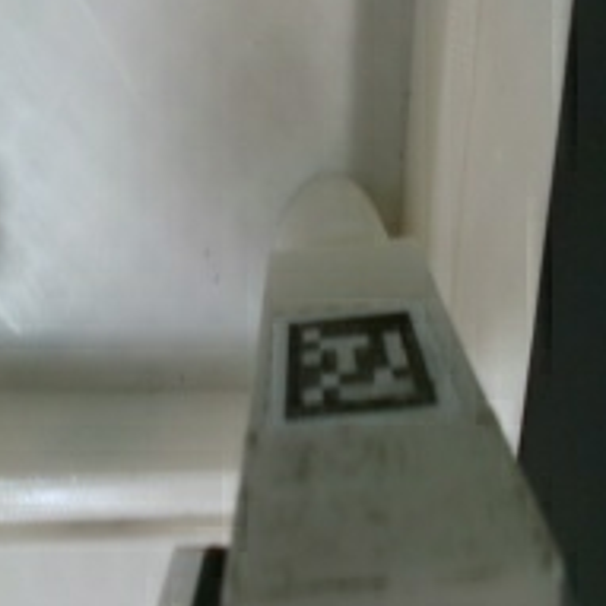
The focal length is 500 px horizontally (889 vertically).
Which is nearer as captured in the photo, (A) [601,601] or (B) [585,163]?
(B) [585,163]

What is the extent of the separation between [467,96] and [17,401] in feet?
0.403

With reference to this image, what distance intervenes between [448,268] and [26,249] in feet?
0.351

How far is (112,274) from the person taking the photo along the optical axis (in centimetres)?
13.7

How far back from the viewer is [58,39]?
12.5 centimetres

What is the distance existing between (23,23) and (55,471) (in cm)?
6.0

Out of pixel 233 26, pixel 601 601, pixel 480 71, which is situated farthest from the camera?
pixel 601 601

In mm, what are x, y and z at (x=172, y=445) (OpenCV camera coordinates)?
(-32, 20, 125)

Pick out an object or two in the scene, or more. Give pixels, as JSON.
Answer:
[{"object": "square tag", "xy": [356, 366]}]

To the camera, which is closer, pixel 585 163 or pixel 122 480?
pixel 122 480

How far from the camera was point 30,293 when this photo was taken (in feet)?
0.448

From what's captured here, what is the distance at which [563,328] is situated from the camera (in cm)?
15.0

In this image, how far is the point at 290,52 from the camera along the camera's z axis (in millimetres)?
129

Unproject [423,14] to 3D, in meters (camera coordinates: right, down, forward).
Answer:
(0.029, -0.039, 0.120)

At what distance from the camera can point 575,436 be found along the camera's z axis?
0.158 m

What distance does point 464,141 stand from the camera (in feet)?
0.359

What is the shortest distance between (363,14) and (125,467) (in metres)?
0.086

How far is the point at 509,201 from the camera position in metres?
0.113
